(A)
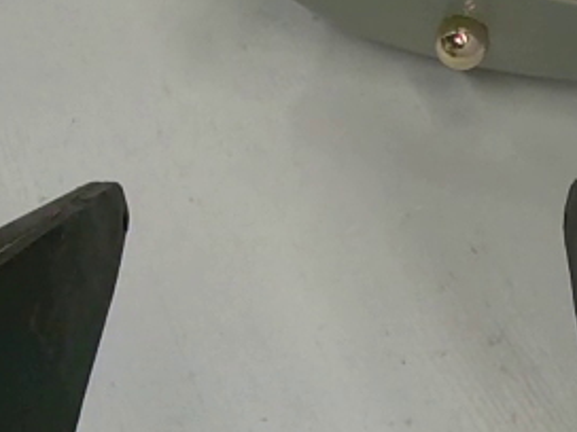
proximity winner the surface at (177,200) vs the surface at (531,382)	the surface at (531,382)
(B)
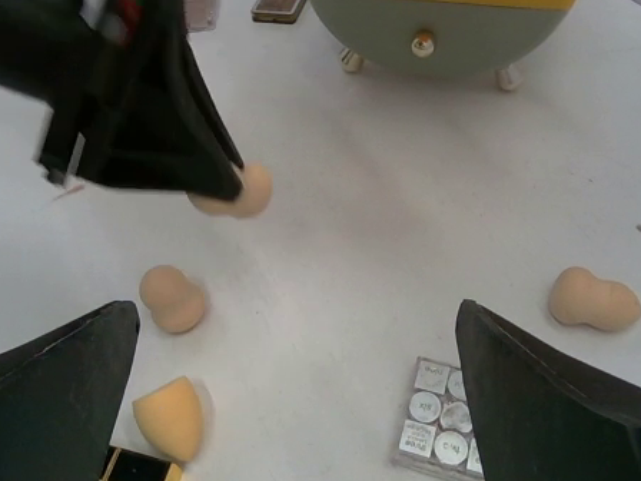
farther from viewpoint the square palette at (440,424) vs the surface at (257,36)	the surface at (257,36)
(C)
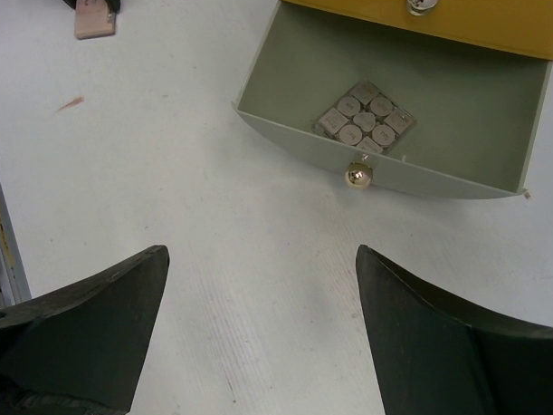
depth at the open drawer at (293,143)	293 mm
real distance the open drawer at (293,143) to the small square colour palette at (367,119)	72 mm
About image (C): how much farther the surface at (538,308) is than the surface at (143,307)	183 mm
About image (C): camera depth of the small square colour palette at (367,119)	312 mm
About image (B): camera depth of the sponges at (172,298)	382 mm
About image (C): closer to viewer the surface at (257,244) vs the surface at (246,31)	the surface at (257,244)
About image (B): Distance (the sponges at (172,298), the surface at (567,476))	328 mm
